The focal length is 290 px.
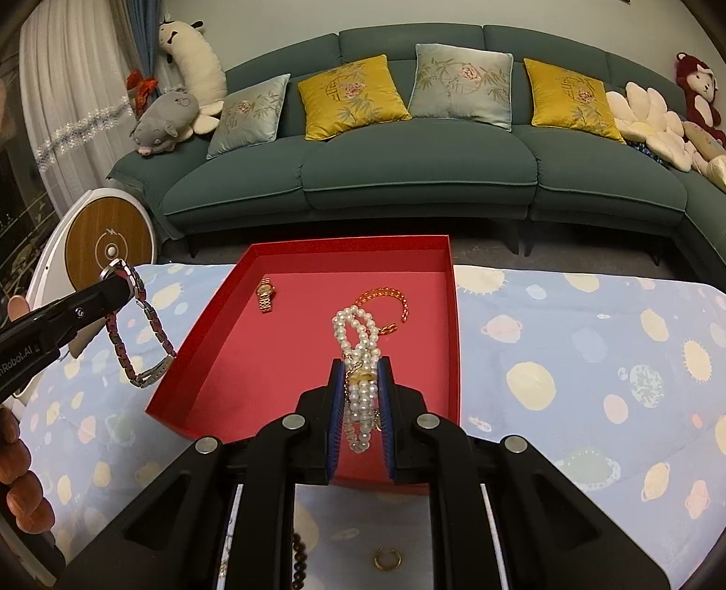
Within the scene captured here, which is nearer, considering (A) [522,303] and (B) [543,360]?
(B) [543,360]

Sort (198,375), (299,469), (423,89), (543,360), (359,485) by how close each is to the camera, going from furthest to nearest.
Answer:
(423,89)
(198,375)
(543,360)
(359,485)
(299,469)

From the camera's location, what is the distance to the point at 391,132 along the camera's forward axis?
848 mm

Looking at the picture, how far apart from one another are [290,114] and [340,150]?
0.55m

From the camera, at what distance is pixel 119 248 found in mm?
850

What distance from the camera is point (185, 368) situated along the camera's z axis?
9.10 inches

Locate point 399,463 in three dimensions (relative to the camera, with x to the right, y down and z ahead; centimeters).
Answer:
(1.0, 4.5, 6.7)

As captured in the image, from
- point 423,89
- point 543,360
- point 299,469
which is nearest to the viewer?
point 299,469

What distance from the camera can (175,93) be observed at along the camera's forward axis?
3.055 ft

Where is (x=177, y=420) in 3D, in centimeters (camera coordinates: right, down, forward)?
(-17.4, 11.9, 21.1)

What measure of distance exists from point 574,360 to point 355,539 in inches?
9.14

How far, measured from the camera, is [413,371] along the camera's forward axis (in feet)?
0.78

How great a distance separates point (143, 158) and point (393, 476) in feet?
4.79

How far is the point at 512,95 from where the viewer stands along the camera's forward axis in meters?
0.85

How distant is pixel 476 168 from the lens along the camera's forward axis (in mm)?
684

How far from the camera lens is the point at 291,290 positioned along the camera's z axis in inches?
13.31

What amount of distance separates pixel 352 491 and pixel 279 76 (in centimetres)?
166.1

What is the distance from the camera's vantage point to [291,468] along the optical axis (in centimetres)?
6.5

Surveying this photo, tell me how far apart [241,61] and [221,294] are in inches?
67.69

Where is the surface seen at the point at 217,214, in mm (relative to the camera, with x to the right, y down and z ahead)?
(-540, -297, 942)

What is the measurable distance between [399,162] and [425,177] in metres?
0.09

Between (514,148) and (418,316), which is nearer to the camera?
(418,316)
